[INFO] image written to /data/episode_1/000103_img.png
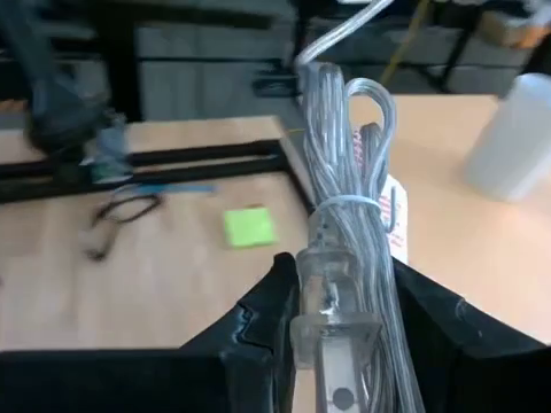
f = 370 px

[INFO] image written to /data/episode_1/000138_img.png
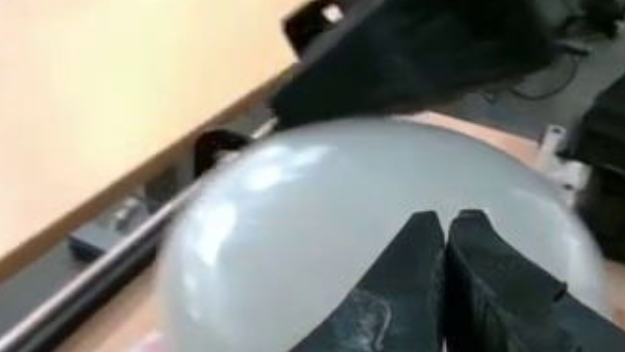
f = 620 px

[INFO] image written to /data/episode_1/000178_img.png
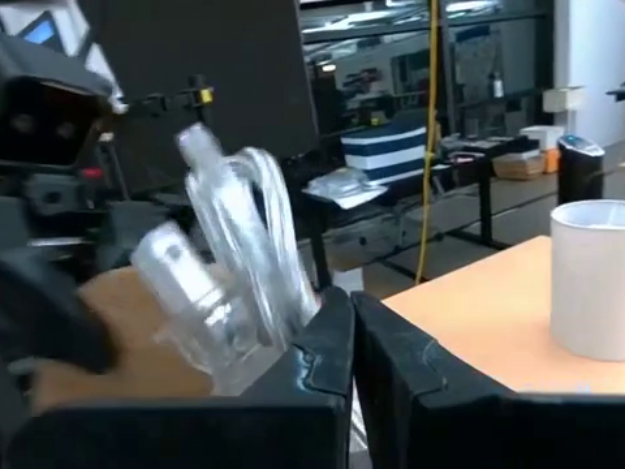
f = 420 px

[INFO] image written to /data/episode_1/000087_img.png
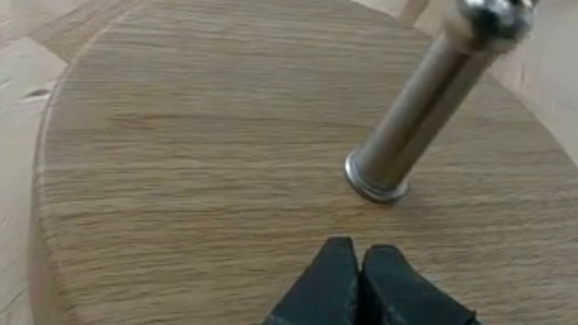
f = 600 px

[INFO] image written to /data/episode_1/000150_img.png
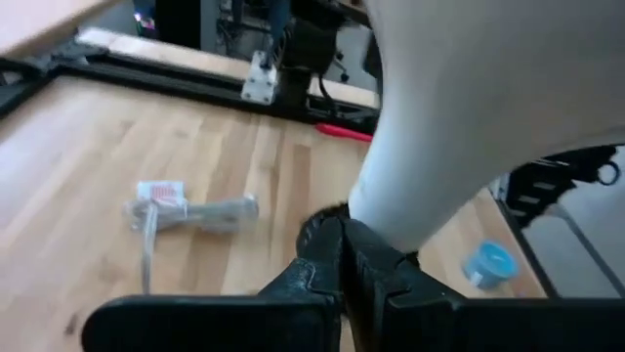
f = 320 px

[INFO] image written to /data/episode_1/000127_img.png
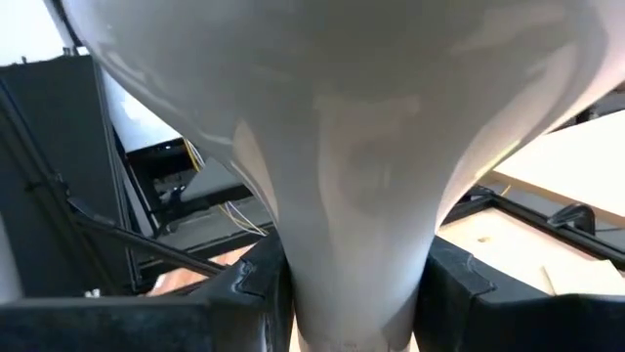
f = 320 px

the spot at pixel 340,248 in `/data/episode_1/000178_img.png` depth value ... 361 centimeters
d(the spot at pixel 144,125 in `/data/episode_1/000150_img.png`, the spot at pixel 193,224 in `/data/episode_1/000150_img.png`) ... 20 centimeters
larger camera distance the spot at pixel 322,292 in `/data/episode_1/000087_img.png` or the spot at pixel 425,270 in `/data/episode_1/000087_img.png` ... The spot at pixel 425,270 in `/data/episode_1/000087_img.png`
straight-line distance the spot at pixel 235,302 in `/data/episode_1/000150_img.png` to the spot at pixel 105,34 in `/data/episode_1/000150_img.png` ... 78 centimeters
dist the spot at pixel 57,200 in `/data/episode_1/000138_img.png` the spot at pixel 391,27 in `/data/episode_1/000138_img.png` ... 59 centimeters
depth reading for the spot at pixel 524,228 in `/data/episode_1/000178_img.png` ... 315 centimeters
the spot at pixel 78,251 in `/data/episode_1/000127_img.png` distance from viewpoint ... 50 centimeters
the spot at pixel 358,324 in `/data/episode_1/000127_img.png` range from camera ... 8 centimeters
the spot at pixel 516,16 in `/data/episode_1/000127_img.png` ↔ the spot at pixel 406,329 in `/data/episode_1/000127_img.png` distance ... 7 centimeters
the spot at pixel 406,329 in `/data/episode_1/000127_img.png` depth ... 8 centimeters
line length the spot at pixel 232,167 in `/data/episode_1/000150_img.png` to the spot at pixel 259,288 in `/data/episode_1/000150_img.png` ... 18 centimeters
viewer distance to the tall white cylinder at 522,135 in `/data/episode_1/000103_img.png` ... 71 centimeters
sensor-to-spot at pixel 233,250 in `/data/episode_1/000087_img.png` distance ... 10 centimeters
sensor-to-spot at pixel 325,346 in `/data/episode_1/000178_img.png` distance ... 7 centimeters
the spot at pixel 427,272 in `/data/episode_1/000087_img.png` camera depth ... 11 centimeters
